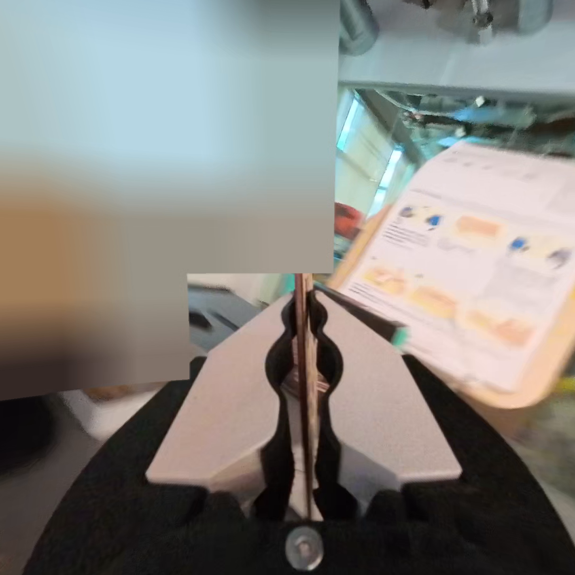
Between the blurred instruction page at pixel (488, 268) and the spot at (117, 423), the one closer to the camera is the spot at (117, 423).
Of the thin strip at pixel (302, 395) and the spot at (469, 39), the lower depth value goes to the thin strip at pixel (302, 395).
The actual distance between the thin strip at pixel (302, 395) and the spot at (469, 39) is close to 349 cm.
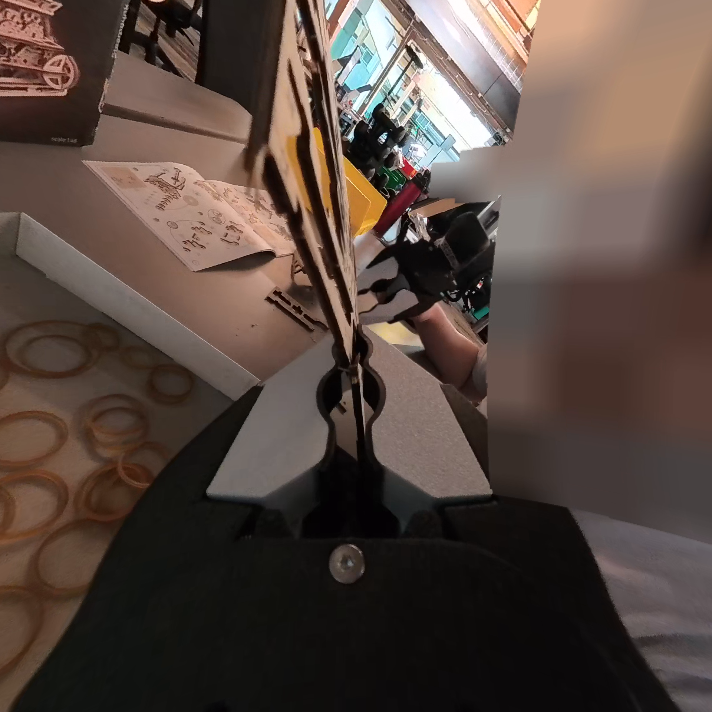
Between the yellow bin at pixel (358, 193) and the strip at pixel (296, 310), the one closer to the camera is the strip.
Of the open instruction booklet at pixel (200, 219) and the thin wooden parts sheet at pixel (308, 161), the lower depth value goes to the thin wooden parts sheet.
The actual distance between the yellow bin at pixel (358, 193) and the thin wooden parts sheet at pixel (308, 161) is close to 59 cm.
